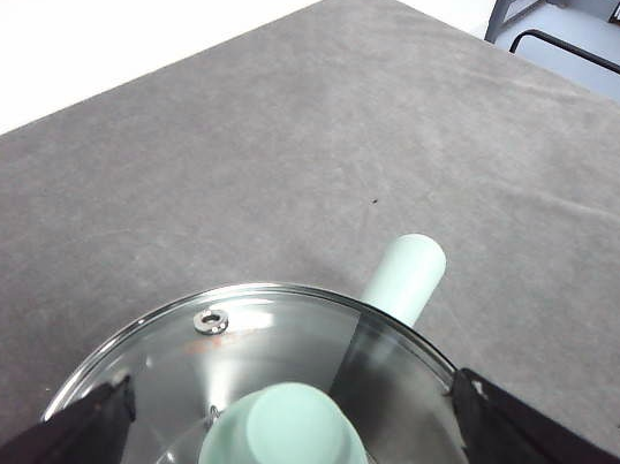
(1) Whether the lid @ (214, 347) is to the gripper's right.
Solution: no
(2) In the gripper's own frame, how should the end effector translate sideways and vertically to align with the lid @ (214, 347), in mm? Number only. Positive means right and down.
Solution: [-31, 29]
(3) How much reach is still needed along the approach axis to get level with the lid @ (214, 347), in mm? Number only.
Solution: 69
